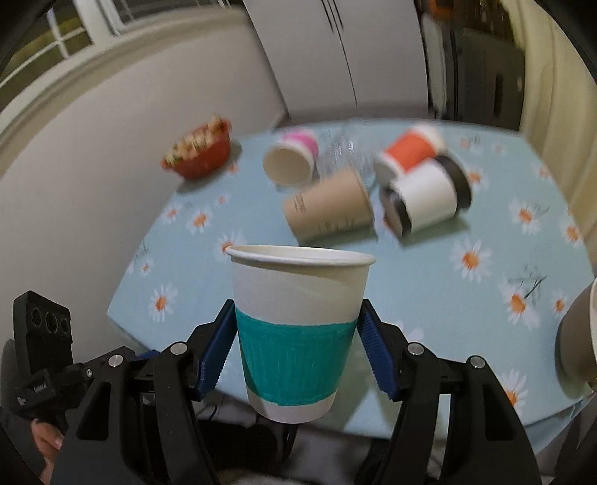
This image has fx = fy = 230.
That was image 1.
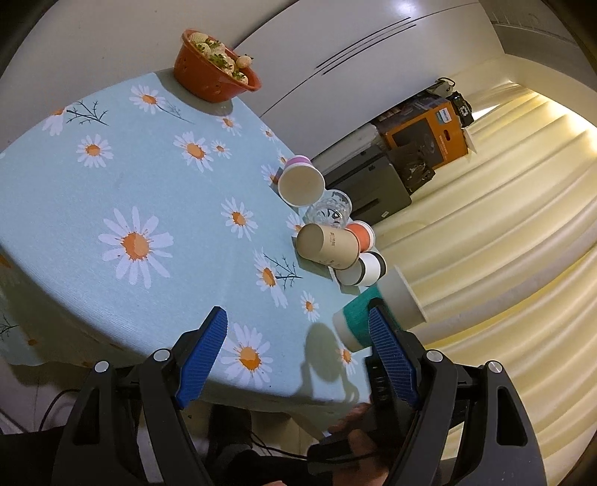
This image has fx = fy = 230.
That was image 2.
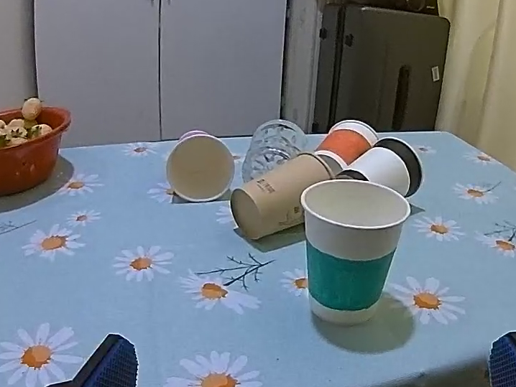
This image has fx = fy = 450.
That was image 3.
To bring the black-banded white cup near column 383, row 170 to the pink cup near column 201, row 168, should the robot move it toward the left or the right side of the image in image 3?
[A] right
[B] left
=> [B]
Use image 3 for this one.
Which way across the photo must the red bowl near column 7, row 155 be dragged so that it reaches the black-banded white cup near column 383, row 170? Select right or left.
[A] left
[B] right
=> [B]
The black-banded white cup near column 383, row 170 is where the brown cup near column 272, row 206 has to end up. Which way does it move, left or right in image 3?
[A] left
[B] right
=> [B]
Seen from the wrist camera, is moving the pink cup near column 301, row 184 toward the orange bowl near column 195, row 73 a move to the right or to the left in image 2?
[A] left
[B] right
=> [A]
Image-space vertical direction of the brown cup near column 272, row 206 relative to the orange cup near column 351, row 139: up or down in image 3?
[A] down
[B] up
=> [A]
